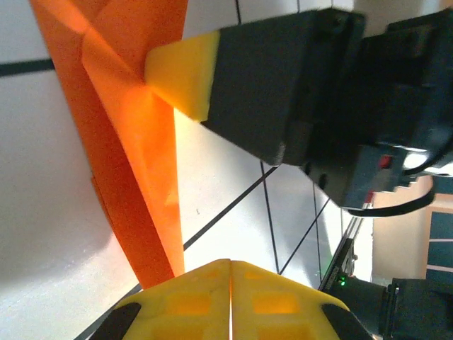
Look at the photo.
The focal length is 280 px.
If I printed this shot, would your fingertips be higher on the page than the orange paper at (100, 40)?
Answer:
Nope
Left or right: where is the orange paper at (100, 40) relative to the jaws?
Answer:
Left
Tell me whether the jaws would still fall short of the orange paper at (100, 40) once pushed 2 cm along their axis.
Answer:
Yep
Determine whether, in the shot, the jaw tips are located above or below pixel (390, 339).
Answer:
Above
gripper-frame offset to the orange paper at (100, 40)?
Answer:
Left: 5.0 cm, up: 7.0 cm, forward: 4.9 cm
